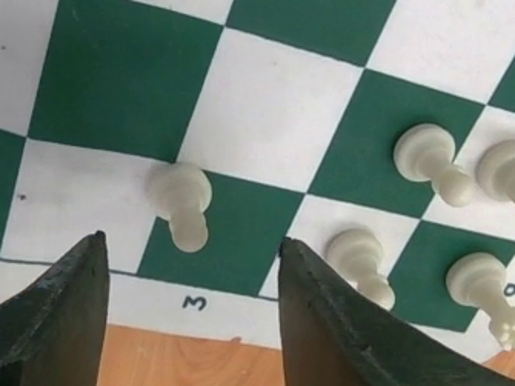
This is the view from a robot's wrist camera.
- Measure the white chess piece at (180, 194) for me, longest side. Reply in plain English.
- 2.1 cm, roughly.
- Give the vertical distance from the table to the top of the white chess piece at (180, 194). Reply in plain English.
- Its top is 1.5 cm up.
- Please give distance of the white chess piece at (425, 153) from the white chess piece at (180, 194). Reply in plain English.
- Just about 6.3 cm.
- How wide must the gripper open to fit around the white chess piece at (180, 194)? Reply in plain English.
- Approximately 1.4 cm.
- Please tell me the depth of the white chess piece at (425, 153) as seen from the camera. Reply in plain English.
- About 16.8 cm.
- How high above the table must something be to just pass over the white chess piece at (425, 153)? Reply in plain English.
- It reaches 2.4 cm.
